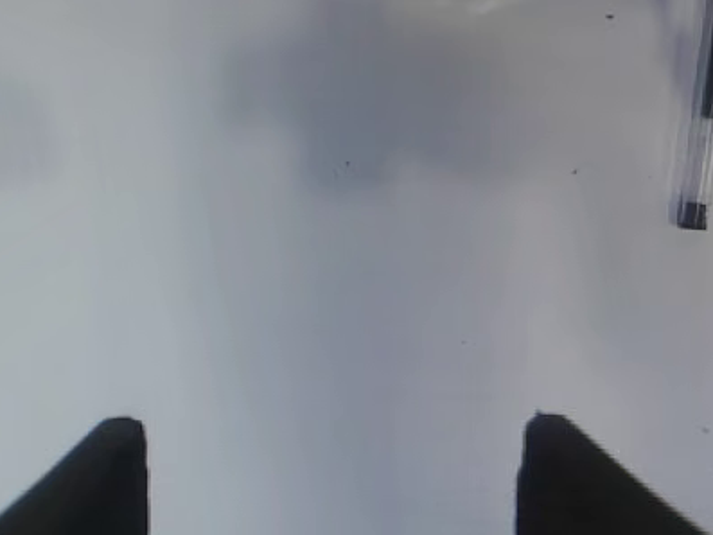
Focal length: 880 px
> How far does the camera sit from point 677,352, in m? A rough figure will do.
approx. 0.31 m
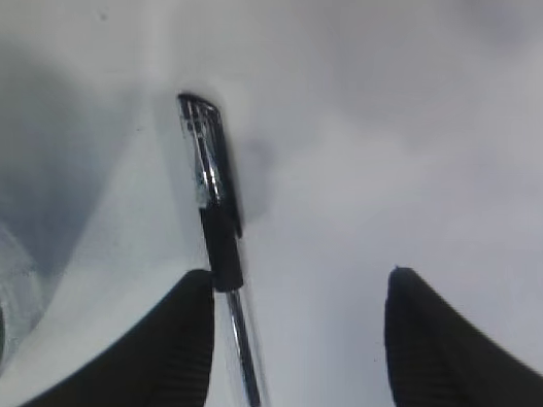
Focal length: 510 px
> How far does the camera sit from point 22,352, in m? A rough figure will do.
approx. 0.18 m
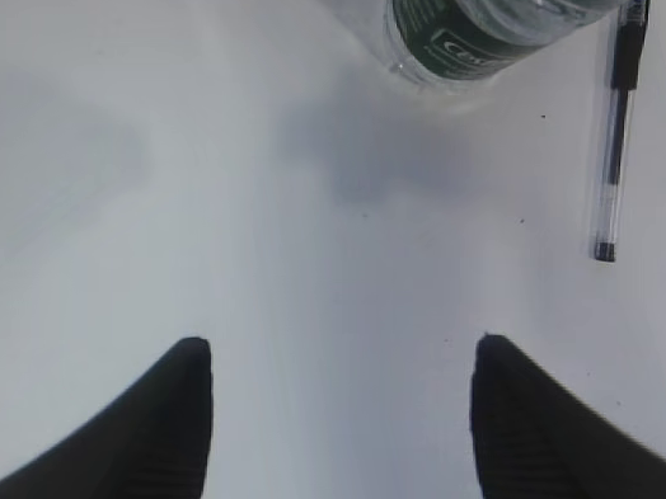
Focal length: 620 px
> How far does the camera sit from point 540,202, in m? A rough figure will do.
approx. 0.30 m
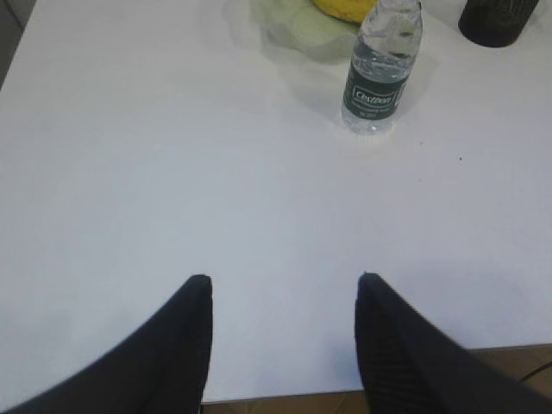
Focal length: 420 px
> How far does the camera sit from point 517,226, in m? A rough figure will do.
approx. 0.42 m
